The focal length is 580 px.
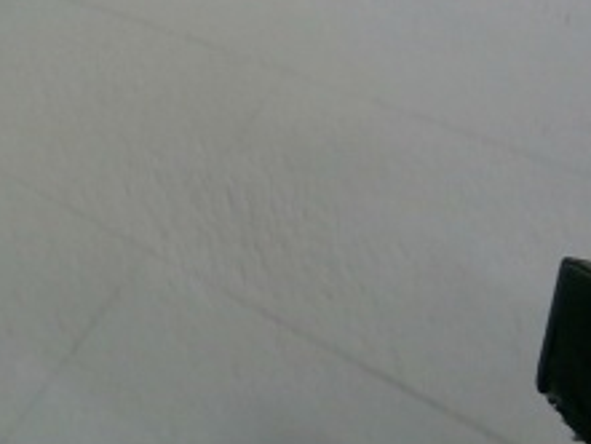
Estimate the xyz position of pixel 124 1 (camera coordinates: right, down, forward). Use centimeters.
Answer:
(-7.8, -10.0, 25.8)

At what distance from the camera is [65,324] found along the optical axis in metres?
0.174

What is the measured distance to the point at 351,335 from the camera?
17.5 cm

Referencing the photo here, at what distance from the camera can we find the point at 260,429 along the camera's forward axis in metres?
0.159

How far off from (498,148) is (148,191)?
0.397 feet

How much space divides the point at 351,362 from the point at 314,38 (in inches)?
5.33

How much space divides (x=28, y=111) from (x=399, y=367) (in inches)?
6.70

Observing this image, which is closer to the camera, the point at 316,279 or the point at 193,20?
the point at 316,279

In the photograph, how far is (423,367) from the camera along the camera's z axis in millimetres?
170

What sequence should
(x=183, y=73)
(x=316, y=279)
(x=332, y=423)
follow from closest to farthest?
(x=332, y=423), (x=316, y=279), (x=183, y=73)

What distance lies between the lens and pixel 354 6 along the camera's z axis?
0.827 ft

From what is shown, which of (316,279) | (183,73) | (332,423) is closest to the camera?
(332,423)

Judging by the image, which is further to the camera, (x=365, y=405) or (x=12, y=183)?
(x=12, y=183)

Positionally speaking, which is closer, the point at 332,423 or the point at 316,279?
the point at 332,423

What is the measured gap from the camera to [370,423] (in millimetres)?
161

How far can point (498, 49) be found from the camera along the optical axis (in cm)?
23.8

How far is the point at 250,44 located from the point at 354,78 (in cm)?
4.6

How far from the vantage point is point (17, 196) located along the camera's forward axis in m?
0.200

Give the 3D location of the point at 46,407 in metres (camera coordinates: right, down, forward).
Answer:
(-0.073, 0.055, 0.160)

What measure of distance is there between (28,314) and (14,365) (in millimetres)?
17

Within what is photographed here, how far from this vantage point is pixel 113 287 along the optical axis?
0.595 feet

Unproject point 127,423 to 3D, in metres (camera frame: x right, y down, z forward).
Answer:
(-0.048, 0.058, 0.158)
